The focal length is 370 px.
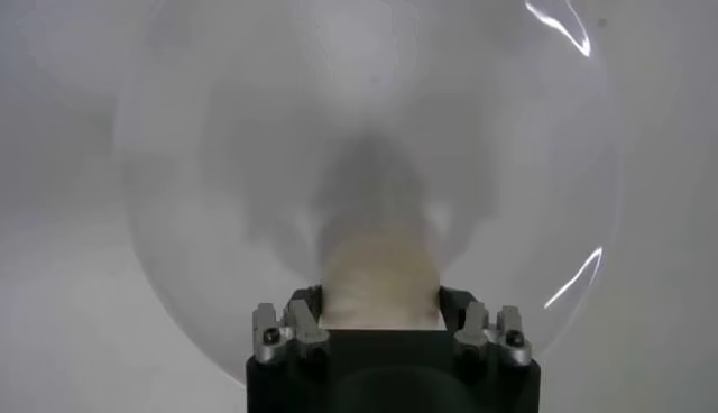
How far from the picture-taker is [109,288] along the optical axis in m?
0.225

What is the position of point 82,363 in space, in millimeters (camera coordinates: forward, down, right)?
(223, 95, -172)

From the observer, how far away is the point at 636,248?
27.7 centimetres

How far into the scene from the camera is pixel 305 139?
23.9 centimetres

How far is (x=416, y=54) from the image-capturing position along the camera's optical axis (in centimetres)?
24.8

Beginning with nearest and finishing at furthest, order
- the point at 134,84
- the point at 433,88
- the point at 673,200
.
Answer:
the point at 134,84 < the point at 433,88 < the point at 673,200

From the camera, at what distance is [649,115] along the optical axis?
0.911ft

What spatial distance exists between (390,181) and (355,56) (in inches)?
3.37

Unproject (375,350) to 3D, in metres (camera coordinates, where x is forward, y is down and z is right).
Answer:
(0.151, 0.059, 0.005)

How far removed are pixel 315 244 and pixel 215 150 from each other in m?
0.086

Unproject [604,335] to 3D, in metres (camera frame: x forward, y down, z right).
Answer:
(0.274, 0.095, 0.181)

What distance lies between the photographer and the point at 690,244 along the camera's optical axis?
0.932 ft

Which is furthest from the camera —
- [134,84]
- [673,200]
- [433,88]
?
[673,200]

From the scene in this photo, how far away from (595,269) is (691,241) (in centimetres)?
8.6

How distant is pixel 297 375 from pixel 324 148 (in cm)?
14.5

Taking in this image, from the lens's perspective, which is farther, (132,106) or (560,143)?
(560,143)

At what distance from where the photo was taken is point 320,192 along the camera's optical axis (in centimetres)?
24.1

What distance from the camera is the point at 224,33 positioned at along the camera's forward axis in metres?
0.224

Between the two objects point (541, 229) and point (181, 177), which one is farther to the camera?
point (541, 229)

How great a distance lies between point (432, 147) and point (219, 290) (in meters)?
0.169

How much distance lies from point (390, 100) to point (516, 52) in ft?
0.319

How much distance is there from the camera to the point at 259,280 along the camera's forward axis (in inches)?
9.32

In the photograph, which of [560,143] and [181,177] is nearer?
[181,177]
